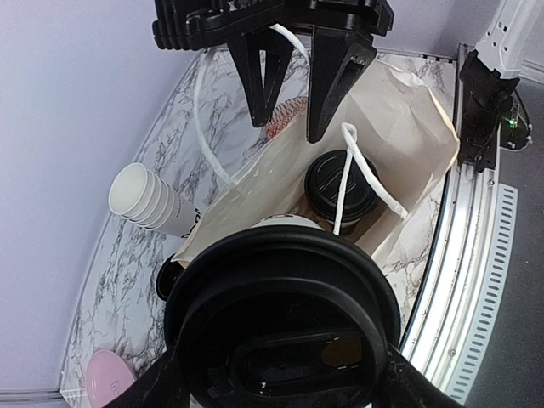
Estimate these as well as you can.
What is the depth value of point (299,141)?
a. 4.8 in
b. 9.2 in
b
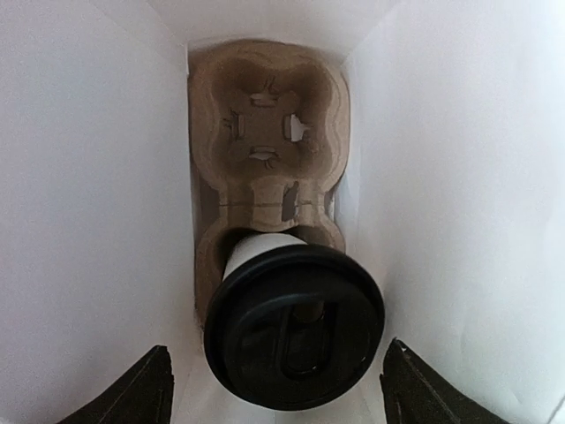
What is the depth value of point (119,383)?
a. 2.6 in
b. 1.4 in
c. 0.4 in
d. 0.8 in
a
